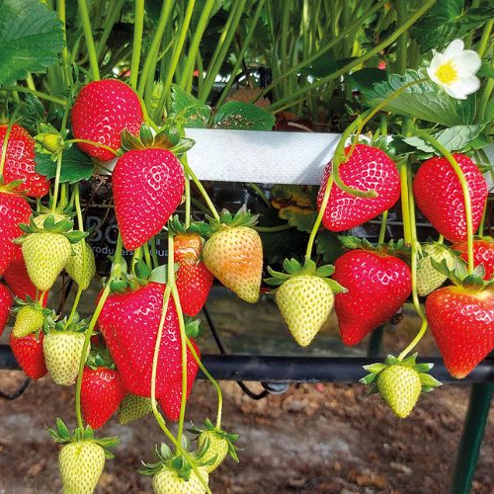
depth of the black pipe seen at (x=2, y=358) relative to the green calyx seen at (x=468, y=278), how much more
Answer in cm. 15.1
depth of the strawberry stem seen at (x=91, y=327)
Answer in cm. 45.9
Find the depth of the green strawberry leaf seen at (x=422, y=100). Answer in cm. 46.4
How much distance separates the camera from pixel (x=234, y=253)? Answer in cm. 45.2
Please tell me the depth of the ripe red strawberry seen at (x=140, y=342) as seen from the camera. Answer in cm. 45.4
